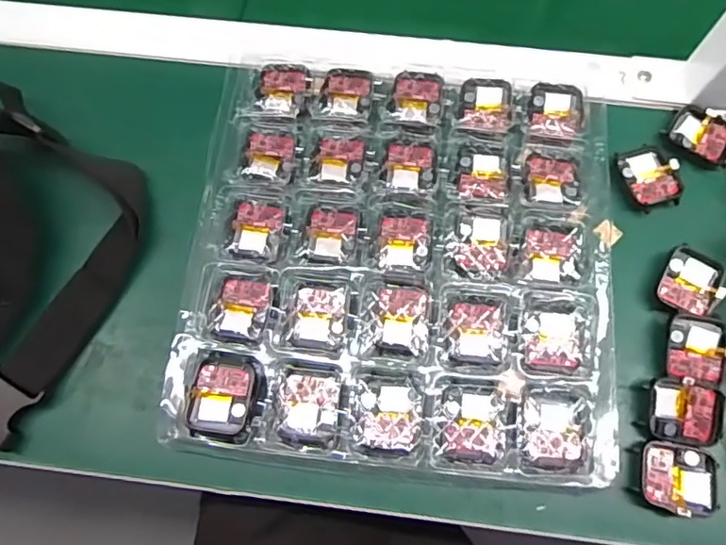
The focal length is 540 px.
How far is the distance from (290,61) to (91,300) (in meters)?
0.21

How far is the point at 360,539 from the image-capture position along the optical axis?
422mm

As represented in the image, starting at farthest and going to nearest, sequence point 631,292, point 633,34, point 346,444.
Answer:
point 633,34 → point 631,292 → point 346,444

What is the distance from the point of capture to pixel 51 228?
35.9cm

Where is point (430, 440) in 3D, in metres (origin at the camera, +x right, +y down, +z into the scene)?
(0.039, 0.097, 0.313)

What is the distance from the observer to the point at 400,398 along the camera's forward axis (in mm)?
324

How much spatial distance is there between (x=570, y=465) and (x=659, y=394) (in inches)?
2.78

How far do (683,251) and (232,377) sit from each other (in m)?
0.30

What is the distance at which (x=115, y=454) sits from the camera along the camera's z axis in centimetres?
31.9

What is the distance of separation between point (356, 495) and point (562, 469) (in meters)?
0.12

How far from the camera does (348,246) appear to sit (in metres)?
0.35

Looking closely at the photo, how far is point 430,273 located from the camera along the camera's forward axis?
34.3cm

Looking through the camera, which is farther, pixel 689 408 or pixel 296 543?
pixel 296 543

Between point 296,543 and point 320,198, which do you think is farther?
point 296,543

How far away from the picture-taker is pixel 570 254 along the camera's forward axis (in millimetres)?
349

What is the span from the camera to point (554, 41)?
2.935ft

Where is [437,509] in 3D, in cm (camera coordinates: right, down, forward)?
(4.4, 13.8, 31.6)

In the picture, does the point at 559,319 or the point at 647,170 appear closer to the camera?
the point at 559,319

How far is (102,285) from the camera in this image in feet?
1.14

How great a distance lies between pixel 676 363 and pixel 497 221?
0.459ft

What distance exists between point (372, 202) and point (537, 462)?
0.19 meters

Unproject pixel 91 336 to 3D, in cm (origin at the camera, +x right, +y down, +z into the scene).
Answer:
(-17.2, 4.0, 34.4)

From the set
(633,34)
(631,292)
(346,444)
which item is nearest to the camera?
(346,444)
